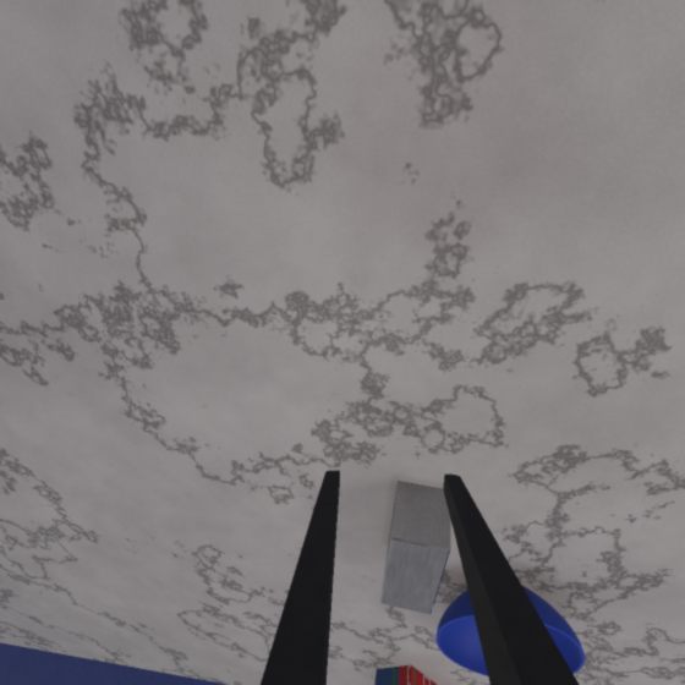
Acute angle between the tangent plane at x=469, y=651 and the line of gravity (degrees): 24
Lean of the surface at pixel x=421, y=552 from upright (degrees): 89
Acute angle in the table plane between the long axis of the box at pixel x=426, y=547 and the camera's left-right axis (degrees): 88
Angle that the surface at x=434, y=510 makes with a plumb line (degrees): 0
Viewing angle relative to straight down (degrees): 36
